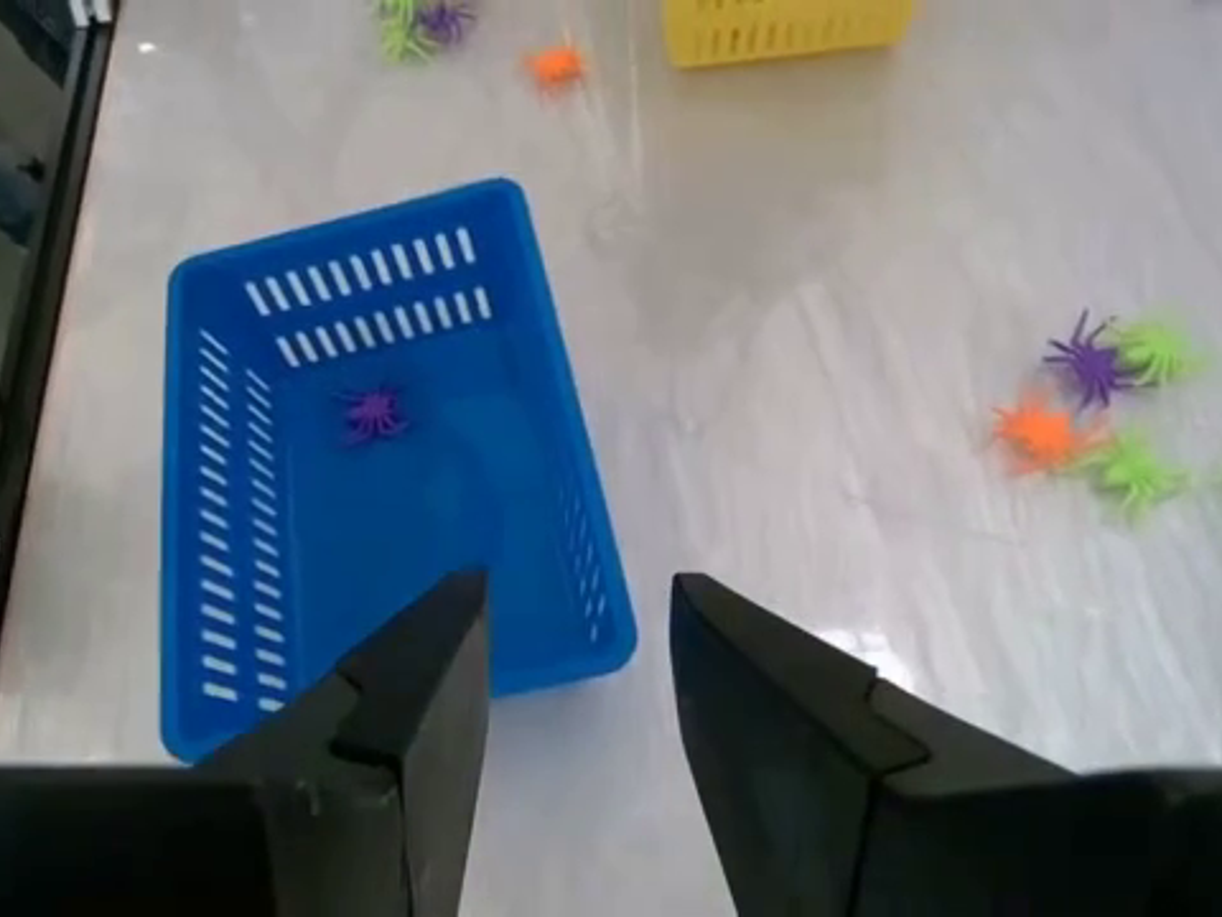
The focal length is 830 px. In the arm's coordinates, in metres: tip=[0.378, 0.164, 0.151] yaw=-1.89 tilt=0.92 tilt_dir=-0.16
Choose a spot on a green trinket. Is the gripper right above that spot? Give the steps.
Green trinket: at (1134, 472)
Going straight down, the gripper lands at: (658, 782)
Offset right in the picture ≈ 0.145 m
Offset up in the picture ≈ 0.081 m
Picture right, in the arm's axes = (cos(yaw), sin(yaw)) = (cos(-1.89), sin(-1.89)) = (-0.314, -0.949)
Picture up, in the arm's axes = (-sin(yaw), cos(yaw)) = (0.949, -0.314)
Move = offset right × picture right + offset up × picture up = 0.145 × (-0.314, -0.949) + 0.081 × (0.949, -0.314) = (0.031, -0.163) m
Target = tip + move = (0.378, 0.164) + (0.031, -0.163) = (0.409, 0.001) m
Length of the move = √(0.031² + (-0.163)²) = 0.166 m
Lined up (within 0.02 m)? 0.166 ≥ 0.02, so no
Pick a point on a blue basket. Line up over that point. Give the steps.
Blue basket: at (385, 434)
Going straight down, the gripper lands at: (658, 782)
Offset right in the picture ≈ -0.082 m
Offset up in the picture ≈ 0.114 m
Picture right, in the arm's axes = (cos(yaw), sin(yaw)) = (cos(-1.89), sin(-1.89)) = (-0.314, -0.949)
Picture up, in the arm's axes = (-sin(yaw), cos(yaw)) = (0.949, -0.314)
Move = offset right × picture right + offset up × picture up = -0.082 × (-0.314, -0.949) + 0.114 × (0.949, -0.314) = (0.134, 0.042) m
Target = tip + move = (0.378, 0.164) + (0.134, 0.042) = (0.512, 0.206) m
Length of the move = √(0.134² + 0.042²) = 0.140 m
Lined up before the move (within 0.02 m)? 0.140 ≥ 0.02, so no
